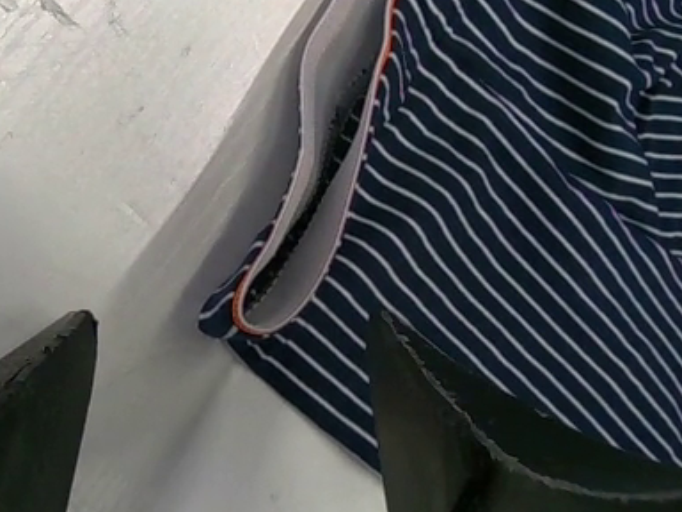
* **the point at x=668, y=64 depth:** 23.0 cm
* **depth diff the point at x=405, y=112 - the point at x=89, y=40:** 4.0 cm
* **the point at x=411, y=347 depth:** 12.2 cm
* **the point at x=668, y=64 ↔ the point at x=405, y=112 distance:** 10.0 cm
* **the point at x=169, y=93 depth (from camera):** 16.0 cm
